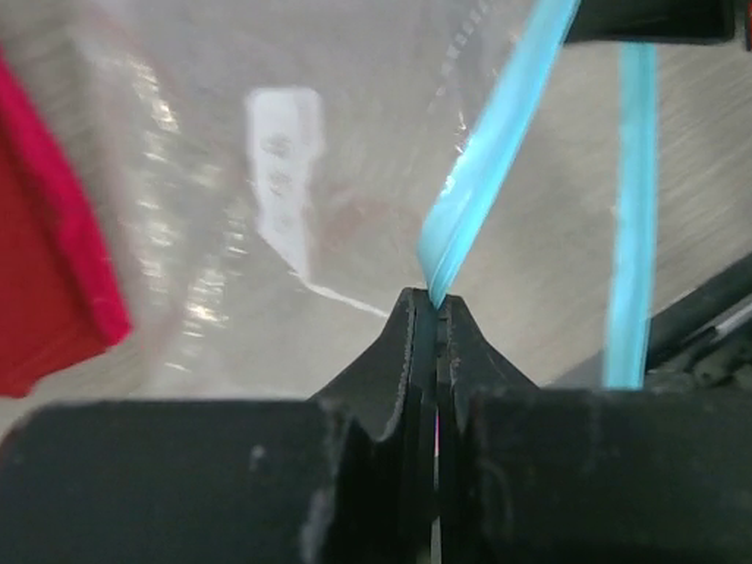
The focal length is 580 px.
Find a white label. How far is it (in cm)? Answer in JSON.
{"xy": [285, 114], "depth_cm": 38.7}
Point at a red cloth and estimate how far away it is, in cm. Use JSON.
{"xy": [50, 302], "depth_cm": 32.9}
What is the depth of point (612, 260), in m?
0.46
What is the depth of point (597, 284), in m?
0.46
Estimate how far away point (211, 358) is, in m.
0.39
